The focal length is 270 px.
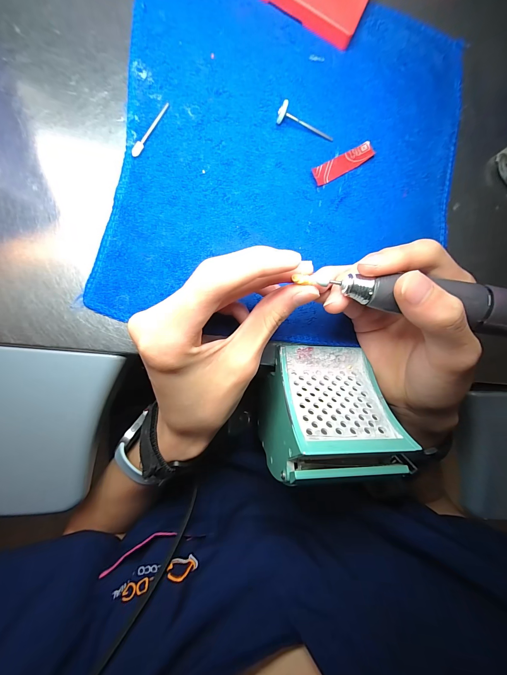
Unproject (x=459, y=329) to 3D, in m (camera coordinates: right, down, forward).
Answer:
(0.102, -0.004, 0.135)

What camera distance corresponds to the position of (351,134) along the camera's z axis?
0.222m

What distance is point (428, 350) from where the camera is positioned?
15.7cm

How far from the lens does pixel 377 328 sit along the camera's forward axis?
0.681 ft

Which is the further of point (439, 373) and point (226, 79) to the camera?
point (226, 79)

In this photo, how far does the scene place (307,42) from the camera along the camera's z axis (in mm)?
217

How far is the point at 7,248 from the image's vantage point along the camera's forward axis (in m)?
0.193

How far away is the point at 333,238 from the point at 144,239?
148 mm

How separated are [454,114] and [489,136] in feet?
0.128

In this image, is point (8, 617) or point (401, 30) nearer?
point (8, 617)

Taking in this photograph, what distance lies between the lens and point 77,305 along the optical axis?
0.202 meters

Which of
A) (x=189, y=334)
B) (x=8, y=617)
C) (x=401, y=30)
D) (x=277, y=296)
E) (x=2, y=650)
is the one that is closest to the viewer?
(x=189, y=334)

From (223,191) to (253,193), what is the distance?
2.3cm

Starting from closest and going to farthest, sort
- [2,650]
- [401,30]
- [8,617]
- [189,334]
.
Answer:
[189,334] < [2,650] < [8,617] < [401,30]

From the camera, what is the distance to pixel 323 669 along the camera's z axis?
0.499 ft

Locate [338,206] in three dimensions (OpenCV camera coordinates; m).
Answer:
(0.069, -0.106, 0.222)

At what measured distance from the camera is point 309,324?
8.86 inches

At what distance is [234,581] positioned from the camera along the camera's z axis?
193 millimetres

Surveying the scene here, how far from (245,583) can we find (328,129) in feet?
1.141

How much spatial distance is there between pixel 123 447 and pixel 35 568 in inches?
5.66

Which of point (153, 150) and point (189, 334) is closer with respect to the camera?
point (189, 334)

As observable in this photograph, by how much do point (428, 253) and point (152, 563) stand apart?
305mm

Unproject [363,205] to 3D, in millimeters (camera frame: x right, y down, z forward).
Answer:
(91, -109, 226)
